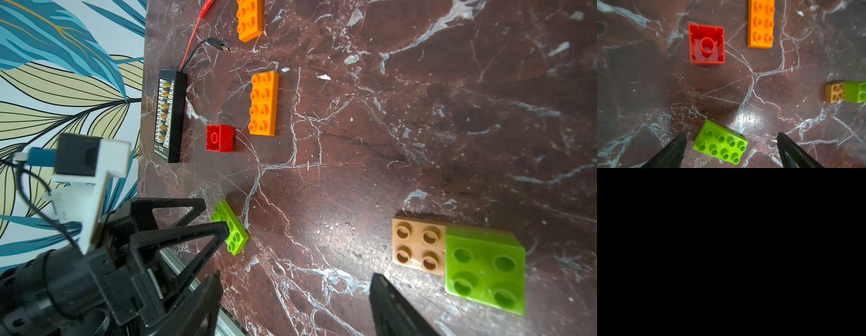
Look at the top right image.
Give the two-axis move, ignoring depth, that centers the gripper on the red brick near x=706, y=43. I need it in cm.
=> 2.5 cm left and 7.9 cm up
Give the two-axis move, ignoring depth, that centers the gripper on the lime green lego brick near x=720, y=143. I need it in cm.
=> 1.2 cm left and 2.1 cm down
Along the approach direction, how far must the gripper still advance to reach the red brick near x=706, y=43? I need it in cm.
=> roughly 4.0 cm
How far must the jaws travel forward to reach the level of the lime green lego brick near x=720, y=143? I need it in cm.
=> roughly 0.7 cm
